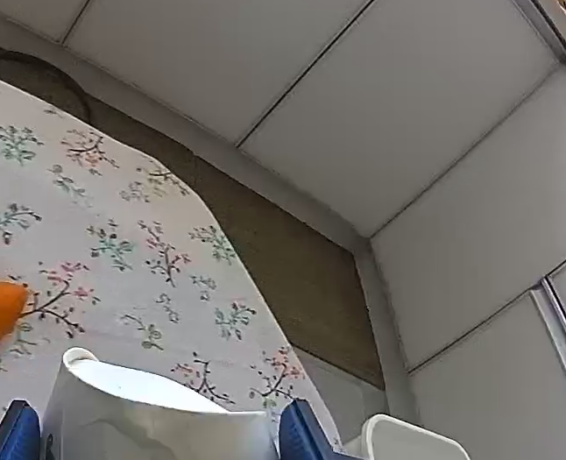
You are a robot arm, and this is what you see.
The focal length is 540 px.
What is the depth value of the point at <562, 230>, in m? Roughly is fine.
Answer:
around 0.88 m
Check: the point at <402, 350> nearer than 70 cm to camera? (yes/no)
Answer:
no
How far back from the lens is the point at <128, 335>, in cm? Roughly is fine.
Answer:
around 34 cm
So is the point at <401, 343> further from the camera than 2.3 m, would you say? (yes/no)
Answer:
no
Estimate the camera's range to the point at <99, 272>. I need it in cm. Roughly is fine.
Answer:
around 35 cm
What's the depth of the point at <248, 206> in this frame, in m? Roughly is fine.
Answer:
around 1.14 m
